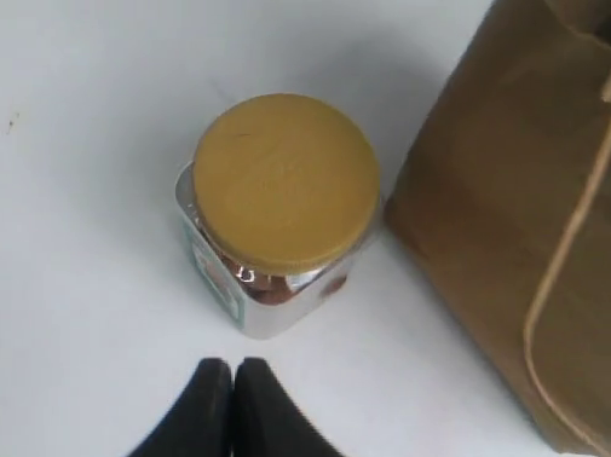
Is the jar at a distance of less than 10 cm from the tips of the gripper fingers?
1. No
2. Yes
1
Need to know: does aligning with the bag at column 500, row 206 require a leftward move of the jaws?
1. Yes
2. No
2
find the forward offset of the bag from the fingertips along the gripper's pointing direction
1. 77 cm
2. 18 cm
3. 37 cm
2
